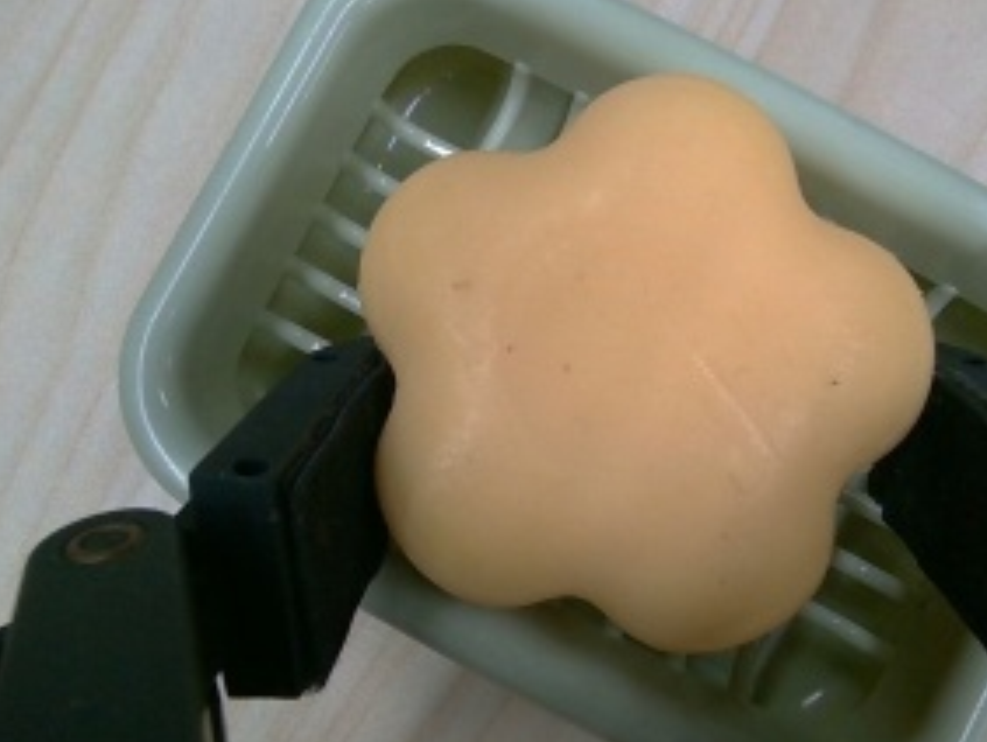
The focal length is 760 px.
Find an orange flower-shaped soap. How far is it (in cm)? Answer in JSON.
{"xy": [656, 341], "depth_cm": 7.6}
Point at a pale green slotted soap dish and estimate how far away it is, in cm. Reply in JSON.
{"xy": [442, 61], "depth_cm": 11.6}
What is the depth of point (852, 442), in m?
0.074
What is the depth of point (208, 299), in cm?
10.0
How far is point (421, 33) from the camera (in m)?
0.108
